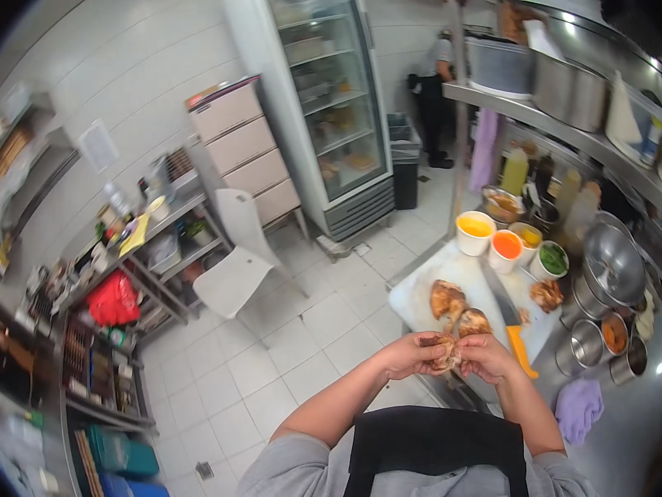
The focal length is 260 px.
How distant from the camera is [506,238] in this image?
0.539 m

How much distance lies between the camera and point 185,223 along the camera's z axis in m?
1.502

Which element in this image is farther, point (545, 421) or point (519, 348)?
point (519, 348)

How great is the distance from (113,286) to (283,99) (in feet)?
4.954

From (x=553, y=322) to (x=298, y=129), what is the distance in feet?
4.115

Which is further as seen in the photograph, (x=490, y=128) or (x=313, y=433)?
(x=490, y=128)

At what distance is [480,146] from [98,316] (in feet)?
7.410

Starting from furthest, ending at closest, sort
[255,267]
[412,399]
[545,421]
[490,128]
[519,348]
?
[255,267]
[412,399]
[490,128]
[519,348]
[545,421]

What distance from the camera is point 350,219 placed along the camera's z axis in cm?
171.7

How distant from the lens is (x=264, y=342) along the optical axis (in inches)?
60.34

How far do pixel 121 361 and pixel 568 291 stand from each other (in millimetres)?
2472

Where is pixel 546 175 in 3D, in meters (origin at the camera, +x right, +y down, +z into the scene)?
(0.673, -0.237, 0.560)

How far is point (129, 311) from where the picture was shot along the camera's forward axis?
1.249 m

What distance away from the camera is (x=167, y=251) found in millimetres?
1440

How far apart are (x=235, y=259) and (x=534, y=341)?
1494 mm

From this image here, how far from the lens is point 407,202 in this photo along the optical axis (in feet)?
6.167

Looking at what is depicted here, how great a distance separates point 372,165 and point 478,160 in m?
1.071

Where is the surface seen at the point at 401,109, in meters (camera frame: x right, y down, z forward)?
(0.681, -1.361, 2.166)

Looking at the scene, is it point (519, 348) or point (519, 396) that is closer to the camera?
point (519, 396)

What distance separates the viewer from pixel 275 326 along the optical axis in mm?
1591

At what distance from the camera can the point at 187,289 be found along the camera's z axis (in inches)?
71.39

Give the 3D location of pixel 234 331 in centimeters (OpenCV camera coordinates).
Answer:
(-67.7, 57.6, 162.9)

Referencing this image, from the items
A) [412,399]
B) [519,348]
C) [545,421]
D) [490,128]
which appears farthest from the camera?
[412,399]
